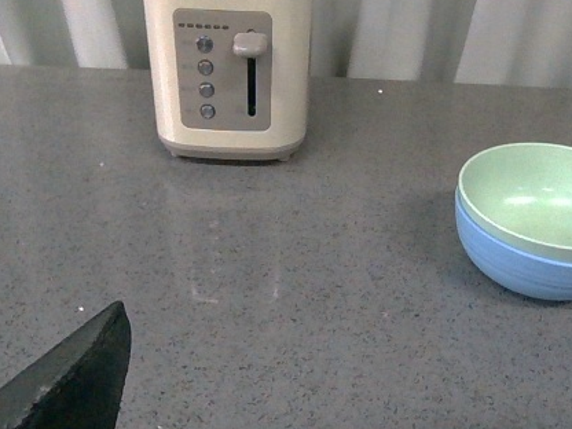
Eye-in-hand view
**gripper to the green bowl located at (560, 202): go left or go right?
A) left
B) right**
B)

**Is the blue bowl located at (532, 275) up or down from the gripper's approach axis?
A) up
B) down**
B)

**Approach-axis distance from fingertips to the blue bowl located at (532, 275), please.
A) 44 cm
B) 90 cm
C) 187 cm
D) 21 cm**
D)

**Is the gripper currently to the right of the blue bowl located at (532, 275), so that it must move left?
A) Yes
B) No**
B)

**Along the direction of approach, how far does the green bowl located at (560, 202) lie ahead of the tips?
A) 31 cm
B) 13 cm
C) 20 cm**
A)

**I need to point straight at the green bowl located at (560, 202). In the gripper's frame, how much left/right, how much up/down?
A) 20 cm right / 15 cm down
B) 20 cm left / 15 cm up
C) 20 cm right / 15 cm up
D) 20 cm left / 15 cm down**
A)

